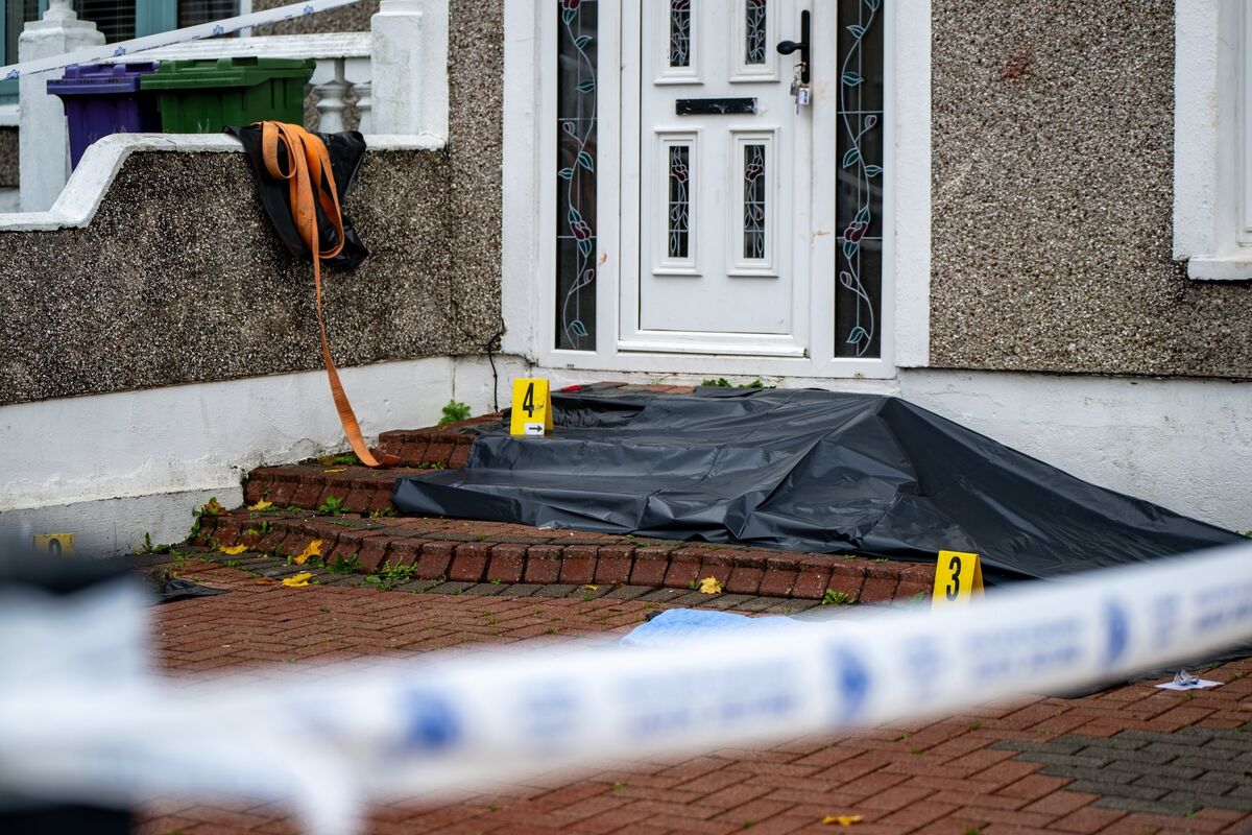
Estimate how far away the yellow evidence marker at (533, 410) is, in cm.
1043.0
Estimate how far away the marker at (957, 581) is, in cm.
819.0
